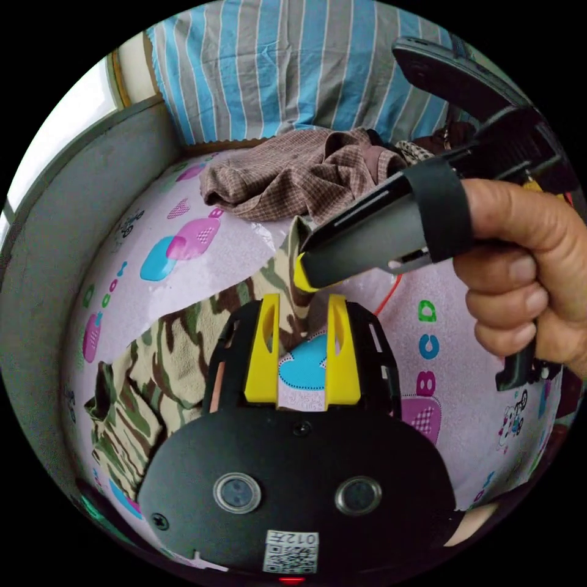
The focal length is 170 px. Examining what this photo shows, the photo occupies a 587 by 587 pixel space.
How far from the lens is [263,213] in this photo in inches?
12.39

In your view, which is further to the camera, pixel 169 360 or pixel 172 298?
pixel 172 298

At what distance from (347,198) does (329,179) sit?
2.08 inches

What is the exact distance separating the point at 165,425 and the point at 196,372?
4.54 inches

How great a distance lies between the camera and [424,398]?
0.629 feet

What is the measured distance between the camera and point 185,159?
2.003 ft

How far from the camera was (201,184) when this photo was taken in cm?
31.7

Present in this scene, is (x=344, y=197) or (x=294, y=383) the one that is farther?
(x=344, y=197)

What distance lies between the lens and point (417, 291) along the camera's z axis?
0.26 meters

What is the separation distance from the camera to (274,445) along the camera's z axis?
0.137ft

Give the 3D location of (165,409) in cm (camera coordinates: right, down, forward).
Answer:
(-19.8, 16.8, 18.4)

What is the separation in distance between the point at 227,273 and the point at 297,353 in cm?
18.4

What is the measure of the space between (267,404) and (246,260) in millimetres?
278

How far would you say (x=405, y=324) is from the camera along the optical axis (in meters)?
0.24

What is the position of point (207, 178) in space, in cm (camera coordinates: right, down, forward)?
(-19.2, -26.2, 29.5)

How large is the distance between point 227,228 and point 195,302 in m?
0.17

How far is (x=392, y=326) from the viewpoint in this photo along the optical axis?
239mm

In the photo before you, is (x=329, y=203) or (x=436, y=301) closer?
(x=436, y=301)

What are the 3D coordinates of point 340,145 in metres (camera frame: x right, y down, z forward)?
(0.098, -0.336, 0.283)

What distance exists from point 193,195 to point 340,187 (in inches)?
17.18

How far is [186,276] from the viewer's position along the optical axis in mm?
299
